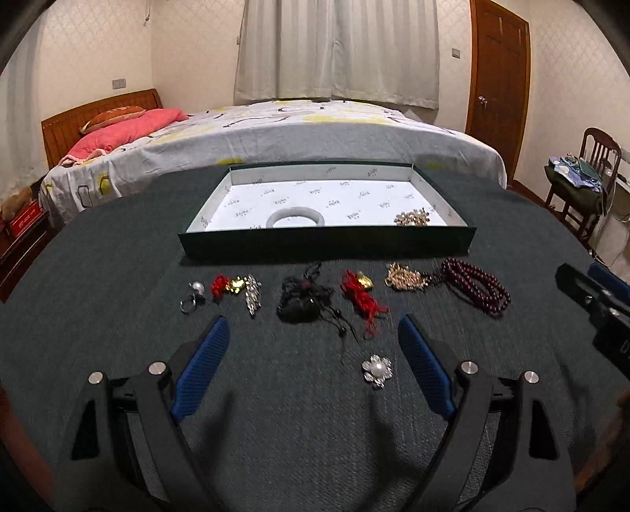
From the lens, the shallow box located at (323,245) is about 23.9 centimeters away.
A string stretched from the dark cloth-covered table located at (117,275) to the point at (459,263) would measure 38.9 centimeters.
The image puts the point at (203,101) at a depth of 168.0 centimeters.
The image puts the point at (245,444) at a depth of 10.9 centimeters.
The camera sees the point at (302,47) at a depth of 135.3 centimeters.
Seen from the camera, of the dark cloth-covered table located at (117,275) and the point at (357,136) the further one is the point at (357,136).
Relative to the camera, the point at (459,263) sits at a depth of 21.9 centimeters.
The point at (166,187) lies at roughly 46.1 centimeters from the camera.
